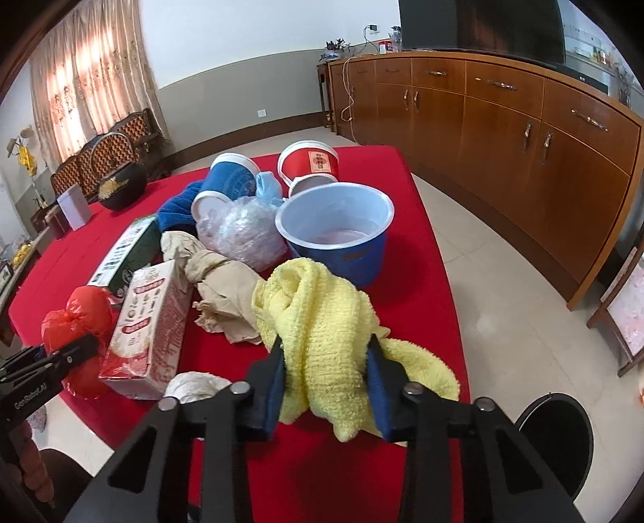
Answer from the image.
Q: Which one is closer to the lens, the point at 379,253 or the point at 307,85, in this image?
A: The point at 379,253
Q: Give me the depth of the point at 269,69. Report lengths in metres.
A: 1.844 m
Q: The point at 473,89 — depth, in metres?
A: 0.656 m
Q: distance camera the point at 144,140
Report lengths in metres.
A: 1.537 m
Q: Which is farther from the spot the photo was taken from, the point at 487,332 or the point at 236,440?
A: The point at 487,332
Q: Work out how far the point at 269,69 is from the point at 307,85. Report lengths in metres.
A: 0.466 m
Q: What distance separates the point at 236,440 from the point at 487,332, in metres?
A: 0.757 m
